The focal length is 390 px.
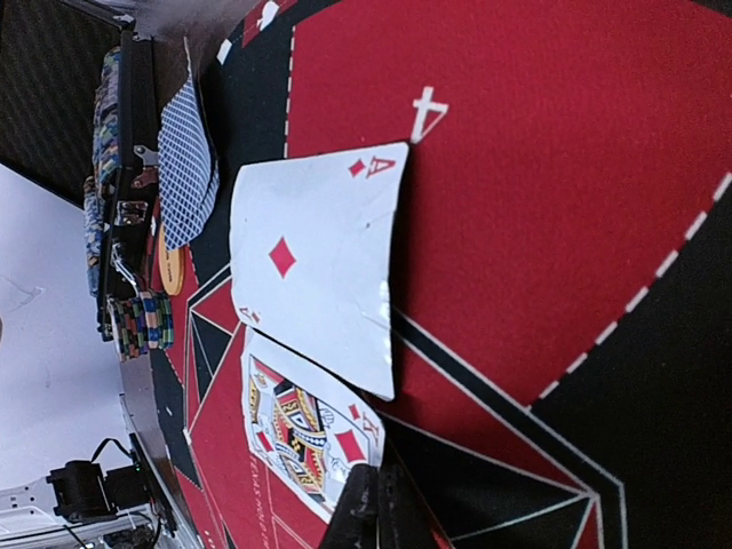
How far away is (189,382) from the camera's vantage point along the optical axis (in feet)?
0.711

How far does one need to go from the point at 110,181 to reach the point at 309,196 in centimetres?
20.4

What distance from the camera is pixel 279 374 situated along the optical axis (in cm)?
12.5

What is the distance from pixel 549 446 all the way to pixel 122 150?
0.278m

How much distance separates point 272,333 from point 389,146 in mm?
74

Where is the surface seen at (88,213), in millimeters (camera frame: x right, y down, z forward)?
(-340, -70, 380)

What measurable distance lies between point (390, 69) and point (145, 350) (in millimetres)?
230

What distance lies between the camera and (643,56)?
1.80 inches

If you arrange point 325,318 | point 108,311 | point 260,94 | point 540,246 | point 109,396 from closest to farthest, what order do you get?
1. point 540,246
2. point 325,318
3. point 260,94
4. point 108,311
5. point 109,396

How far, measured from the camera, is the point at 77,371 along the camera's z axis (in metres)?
0.546

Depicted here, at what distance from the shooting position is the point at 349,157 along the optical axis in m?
0.096

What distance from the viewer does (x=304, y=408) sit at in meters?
0.115

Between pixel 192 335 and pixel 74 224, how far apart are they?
516mm

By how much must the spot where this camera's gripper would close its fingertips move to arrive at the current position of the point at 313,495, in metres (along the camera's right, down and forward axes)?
(-0.021, 0.023, 0.026)

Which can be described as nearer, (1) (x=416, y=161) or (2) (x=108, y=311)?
(1) (x=416, y=161)

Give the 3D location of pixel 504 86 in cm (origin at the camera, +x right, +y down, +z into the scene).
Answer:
(2.5, -3.5, 6.5)

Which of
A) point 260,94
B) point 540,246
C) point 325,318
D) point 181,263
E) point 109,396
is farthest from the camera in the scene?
point 109,396

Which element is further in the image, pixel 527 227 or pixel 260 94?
pixel 260 94

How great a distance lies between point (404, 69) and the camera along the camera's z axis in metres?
0.082

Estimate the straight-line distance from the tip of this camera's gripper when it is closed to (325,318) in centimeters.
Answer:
4.5

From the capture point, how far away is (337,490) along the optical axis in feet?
0.348

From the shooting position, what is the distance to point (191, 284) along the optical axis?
0.633 ft

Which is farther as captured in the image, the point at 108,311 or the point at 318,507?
the point at 108,311

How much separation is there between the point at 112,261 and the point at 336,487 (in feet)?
0.928

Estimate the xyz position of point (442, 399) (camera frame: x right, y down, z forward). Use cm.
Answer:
(1.6, 2.8, 8.1)

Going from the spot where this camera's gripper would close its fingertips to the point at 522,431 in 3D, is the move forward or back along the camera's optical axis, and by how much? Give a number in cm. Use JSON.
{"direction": "back", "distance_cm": 2.5}

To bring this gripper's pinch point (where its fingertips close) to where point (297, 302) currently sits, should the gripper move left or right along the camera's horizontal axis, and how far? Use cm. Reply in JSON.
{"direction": "left", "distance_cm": 2.2}
